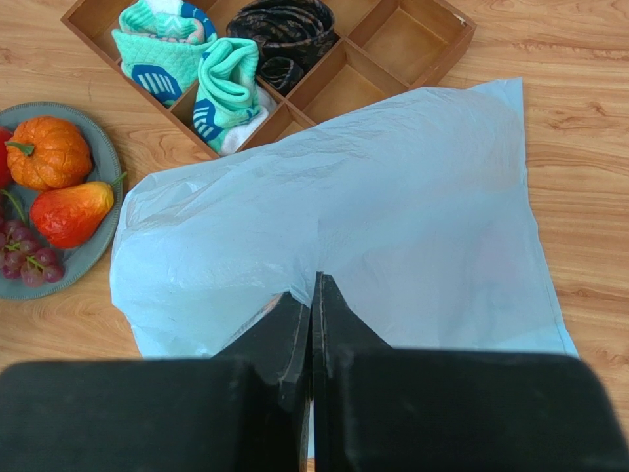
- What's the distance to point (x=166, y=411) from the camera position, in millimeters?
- It's 32 millimeters away.
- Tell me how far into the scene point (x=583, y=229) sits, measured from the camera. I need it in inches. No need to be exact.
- 16 inches or so.
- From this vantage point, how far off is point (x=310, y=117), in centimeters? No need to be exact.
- About 45 centimeters from the camera.
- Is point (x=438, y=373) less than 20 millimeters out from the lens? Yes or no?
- No
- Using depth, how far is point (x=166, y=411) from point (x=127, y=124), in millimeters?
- ~508 millimeters
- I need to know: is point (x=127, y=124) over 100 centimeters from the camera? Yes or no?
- No
